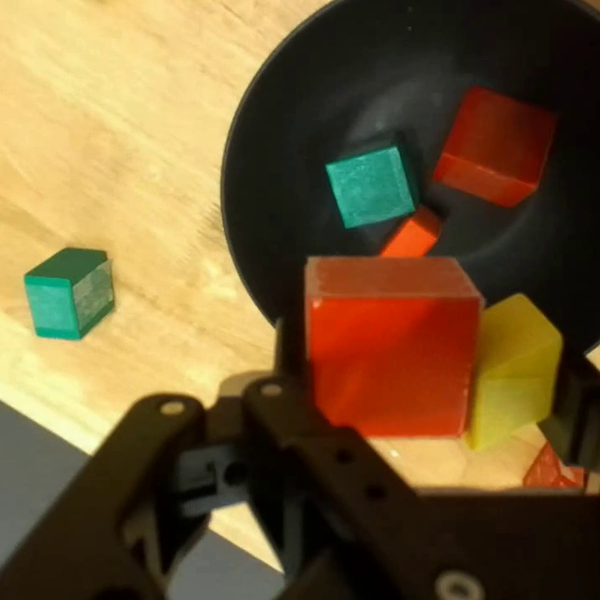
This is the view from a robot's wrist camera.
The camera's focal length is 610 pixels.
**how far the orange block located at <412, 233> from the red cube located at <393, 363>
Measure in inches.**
6.2 inches

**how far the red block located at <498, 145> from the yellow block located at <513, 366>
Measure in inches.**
5.7 inches

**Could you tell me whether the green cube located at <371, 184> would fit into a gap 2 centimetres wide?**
no

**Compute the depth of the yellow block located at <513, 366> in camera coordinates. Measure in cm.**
13.0 centimetres

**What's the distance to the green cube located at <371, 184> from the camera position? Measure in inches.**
10.7 inches

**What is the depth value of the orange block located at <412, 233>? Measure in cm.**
27.3 centimetres

